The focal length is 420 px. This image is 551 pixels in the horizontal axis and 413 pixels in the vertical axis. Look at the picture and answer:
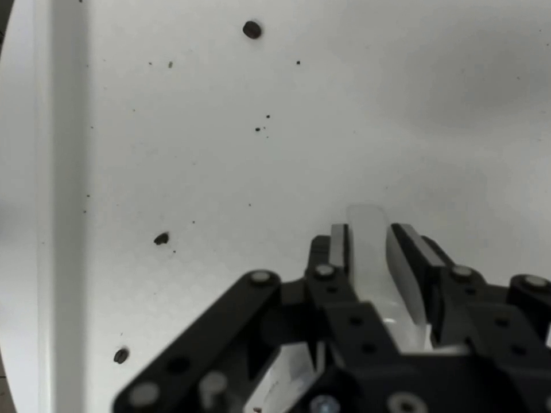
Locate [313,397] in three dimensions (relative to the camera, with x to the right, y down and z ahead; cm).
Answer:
(0.8, 3.9, 8.5)

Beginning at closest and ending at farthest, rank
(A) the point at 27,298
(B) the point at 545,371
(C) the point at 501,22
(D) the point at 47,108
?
(B) the point at 545,371 → (C) the point at 501,22 → (D) the point at 47,108 → (A) the point at 27,298

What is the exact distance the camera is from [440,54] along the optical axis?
0.242m

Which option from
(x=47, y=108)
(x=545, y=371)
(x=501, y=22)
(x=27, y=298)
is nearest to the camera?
(x=545, y=371)

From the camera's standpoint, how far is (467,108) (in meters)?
0.243

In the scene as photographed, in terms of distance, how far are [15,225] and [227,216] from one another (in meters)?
0.158

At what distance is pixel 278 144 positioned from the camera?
265 mm

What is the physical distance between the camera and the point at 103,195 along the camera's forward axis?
0.290 meters

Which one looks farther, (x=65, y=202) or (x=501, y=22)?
(x=65, y=202)

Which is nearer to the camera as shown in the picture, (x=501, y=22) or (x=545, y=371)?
(x=545, y=371)

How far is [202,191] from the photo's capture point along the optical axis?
0.910ft

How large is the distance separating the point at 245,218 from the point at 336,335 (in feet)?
0.609

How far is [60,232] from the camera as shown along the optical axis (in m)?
0.288

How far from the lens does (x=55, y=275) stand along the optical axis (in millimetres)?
288

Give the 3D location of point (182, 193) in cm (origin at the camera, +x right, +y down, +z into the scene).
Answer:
(-6.1, -0.9, 28.0)

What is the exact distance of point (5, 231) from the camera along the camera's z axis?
0.311 meters

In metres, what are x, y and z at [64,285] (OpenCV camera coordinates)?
(-0.144, 0.054, 0.293)

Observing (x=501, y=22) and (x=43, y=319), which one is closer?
(x=501, y=22)

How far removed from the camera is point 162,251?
28.7 centimetres

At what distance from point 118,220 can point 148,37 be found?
12.1cm

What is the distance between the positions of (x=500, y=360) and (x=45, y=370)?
0.307 m

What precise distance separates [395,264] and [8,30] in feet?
0.972

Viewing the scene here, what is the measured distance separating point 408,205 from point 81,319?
0.777 feet
